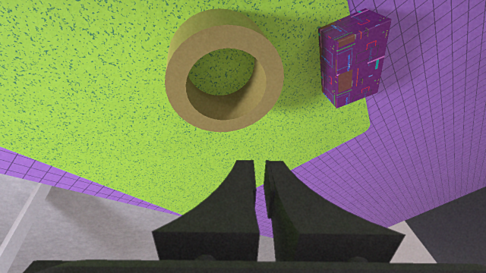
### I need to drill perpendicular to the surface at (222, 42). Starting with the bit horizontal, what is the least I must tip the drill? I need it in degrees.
90°

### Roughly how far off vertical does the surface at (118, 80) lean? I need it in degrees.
90°

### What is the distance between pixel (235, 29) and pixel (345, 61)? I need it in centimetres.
12.0 cm

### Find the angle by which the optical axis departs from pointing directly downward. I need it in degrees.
46°

